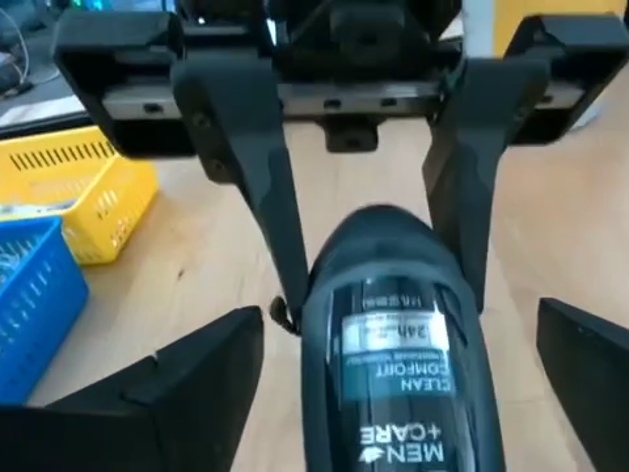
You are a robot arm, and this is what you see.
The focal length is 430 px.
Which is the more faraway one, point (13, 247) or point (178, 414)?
point (13, 247)
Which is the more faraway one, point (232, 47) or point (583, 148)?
point (583, 148)
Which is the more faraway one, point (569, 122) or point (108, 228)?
point (108, 228)
